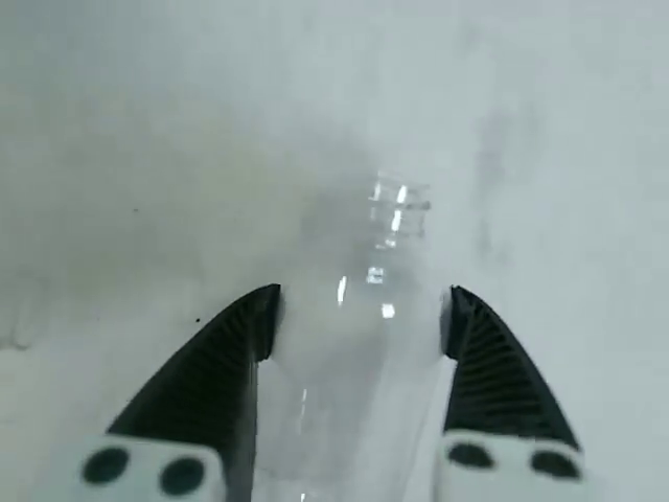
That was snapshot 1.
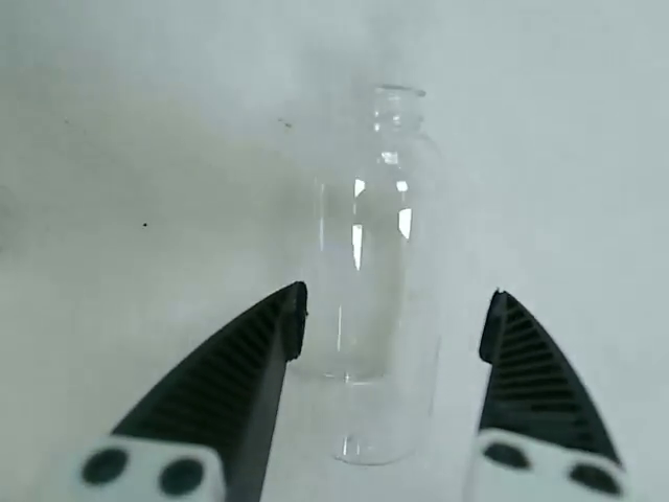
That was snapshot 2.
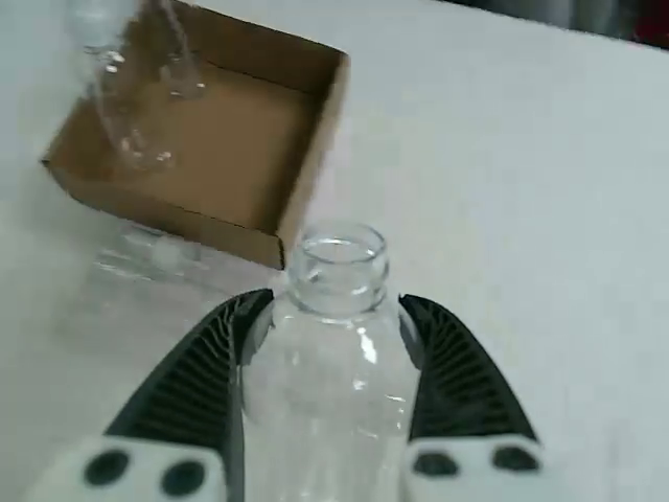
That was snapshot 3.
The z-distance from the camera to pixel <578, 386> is 31 centimetres.
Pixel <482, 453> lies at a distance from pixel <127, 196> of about 30 centimetres.
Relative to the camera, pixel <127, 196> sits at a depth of 32 centimetres.
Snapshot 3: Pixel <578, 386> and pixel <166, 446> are 30 centimetres apart.
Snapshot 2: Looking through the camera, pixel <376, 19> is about 15 centimetres away.
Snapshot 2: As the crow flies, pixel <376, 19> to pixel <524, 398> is 12 centimetres.
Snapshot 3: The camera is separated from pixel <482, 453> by 8 centimetres.
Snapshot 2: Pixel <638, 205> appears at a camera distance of 17 centimetres.
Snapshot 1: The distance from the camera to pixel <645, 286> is 14 centimetres.
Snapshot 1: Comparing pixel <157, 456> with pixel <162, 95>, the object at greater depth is pixel <162, 95>.
